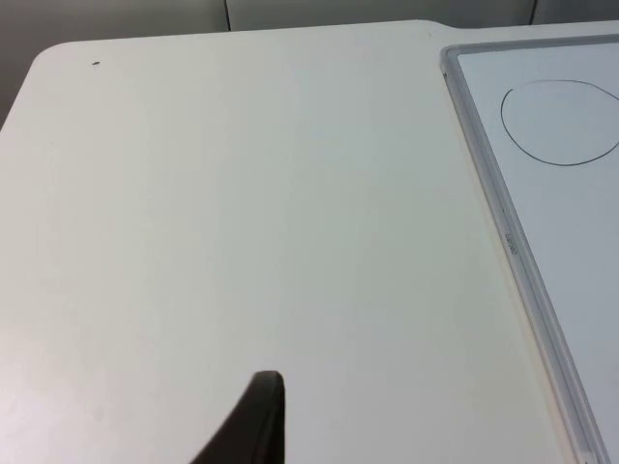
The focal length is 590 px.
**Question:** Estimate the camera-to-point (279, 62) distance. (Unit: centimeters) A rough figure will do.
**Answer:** 69 centimeters

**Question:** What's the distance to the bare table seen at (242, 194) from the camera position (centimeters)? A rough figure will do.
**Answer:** 55 centimeters

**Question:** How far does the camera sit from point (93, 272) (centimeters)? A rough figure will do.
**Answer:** 50 centimeters

